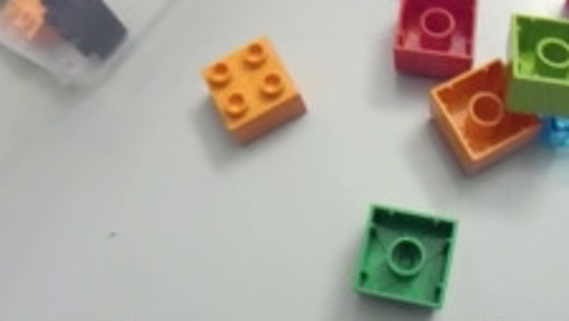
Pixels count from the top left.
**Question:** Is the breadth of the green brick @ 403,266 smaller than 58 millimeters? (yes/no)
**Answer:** Yes

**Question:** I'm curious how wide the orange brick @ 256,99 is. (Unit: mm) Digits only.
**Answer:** 30

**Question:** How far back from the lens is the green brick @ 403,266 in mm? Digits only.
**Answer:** 206

